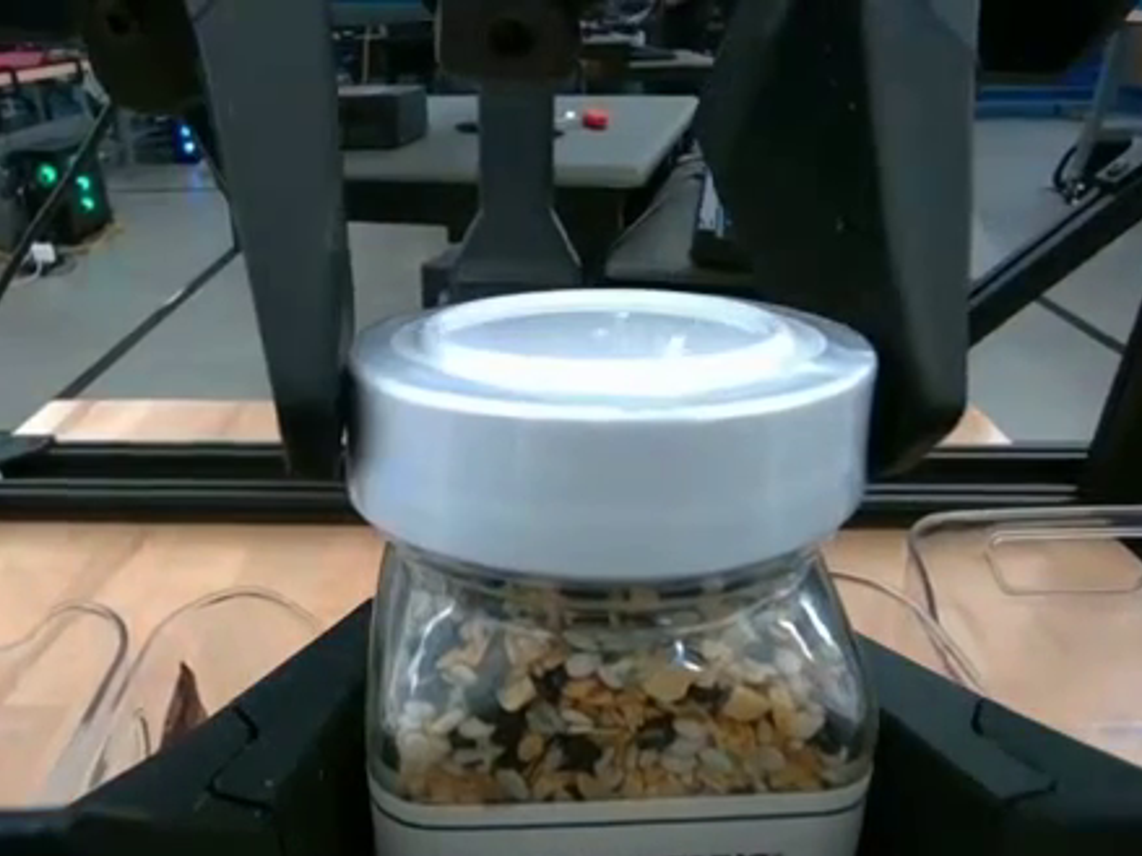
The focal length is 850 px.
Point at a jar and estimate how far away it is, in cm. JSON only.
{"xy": [607, 433], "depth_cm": 5.4}
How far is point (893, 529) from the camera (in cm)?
50.0
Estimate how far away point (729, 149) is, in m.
0.11
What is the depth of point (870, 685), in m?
0.07
